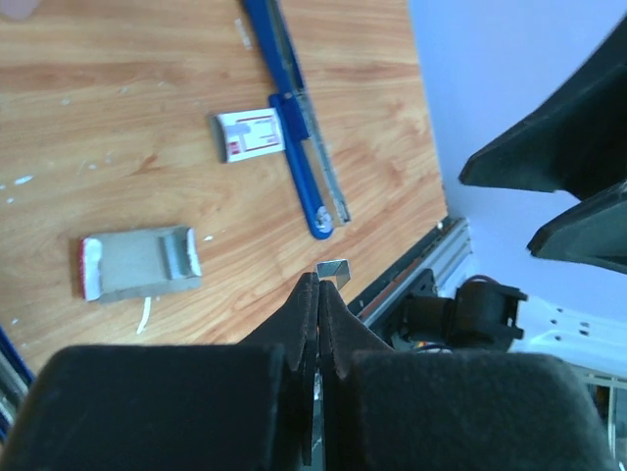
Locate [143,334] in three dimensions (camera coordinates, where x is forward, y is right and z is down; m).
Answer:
(0.263, -0.122, 0.066)

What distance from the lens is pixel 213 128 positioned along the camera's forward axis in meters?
0.312

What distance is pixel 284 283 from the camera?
1.214ft

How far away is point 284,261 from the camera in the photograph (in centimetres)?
37.1

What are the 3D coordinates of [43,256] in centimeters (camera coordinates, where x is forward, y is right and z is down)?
(22.0, -16.1, 1.0)

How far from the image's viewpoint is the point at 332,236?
0.431 metres

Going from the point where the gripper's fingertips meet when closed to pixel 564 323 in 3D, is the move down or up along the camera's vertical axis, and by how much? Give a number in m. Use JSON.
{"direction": "down", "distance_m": 0.075}

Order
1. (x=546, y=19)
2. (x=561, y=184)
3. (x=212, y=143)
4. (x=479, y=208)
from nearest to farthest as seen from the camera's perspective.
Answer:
1. (x=561, y=184)
2. (x=212, y=143)
3. (x=546, y=19)
4. (x=479, y=208)

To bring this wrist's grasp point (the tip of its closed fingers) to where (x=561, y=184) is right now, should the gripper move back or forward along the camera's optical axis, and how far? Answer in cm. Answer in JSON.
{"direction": "forward", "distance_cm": 4.3}

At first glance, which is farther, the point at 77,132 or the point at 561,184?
the point at 77,132

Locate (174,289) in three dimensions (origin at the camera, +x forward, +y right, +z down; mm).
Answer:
(279, -106, 37)

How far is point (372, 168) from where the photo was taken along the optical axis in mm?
501

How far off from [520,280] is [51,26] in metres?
0.801

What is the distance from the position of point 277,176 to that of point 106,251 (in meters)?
0.173

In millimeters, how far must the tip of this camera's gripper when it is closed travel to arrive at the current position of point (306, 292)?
27

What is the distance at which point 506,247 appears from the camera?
75.0 centimetres

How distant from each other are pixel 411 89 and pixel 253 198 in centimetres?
38.5

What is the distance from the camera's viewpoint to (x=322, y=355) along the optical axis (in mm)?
76

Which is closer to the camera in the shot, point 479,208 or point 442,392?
point 442,392

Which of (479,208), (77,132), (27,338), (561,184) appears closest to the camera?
(561,184)

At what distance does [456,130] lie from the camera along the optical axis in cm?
72.1

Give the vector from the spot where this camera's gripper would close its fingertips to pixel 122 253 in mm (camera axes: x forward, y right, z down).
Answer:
(101, -129, -9)

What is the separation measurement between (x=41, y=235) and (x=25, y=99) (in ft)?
0.255

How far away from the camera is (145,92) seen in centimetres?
27.1

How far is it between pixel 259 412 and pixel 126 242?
0.829ft

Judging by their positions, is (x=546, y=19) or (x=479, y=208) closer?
(x=546, y=19)

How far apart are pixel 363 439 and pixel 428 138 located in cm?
66.2
